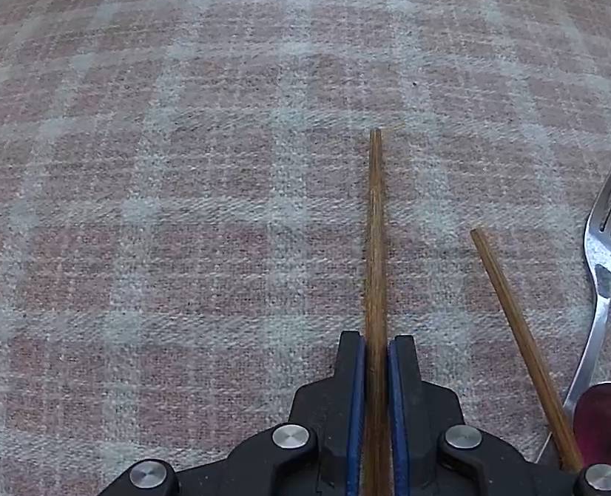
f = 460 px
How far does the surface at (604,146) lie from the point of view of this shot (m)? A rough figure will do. Close to 0.16 metres.
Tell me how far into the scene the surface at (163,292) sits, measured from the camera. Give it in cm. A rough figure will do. That's 13 centimetres.
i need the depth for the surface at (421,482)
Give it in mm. The surface at (421,482) sits about 70 millimetres away.
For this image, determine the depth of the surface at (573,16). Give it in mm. 203 millimetres or so.
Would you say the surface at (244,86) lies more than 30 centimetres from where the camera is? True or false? false
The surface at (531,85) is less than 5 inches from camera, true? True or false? false
